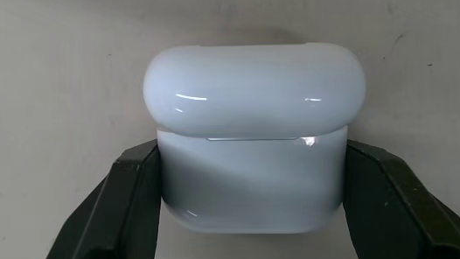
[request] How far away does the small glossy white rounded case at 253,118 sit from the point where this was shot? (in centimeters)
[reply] 7.8 centimeters
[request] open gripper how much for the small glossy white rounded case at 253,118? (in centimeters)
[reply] 4.7 centimeters
